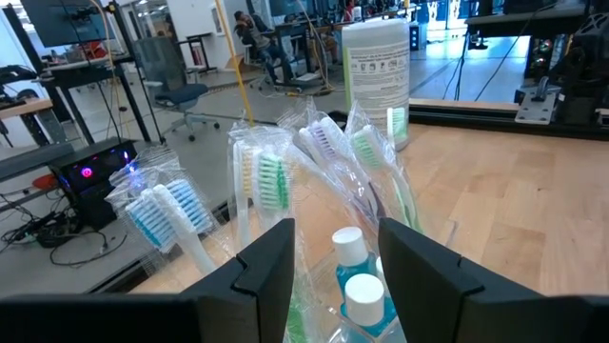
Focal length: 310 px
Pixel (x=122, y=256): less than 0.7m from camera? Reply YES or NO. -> NO
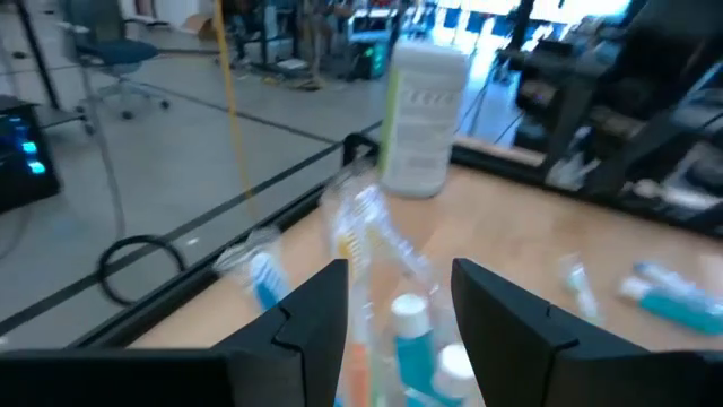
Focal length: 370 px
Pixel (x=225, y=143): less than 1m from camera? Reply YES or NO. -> NO
